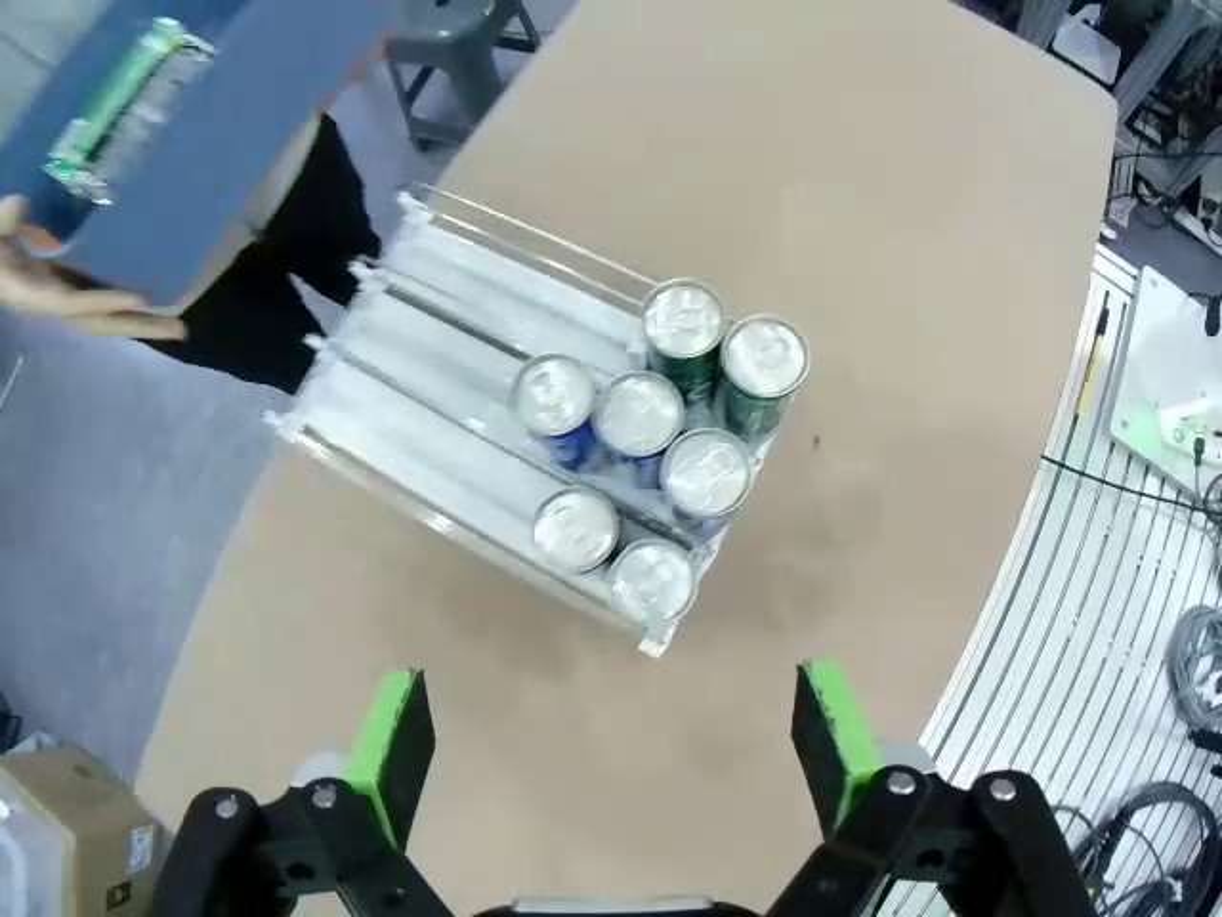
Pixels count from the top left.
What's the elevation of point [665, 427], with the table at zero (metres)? 0.144
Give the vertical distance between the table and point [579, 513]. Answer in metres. 0.125
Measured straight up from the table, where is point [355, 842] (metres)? 0.438
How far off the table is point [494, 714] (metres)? 0.000
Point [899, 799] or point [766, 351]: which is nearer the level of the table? point [766, 351]
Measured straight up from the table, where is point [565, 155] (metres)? 0.000
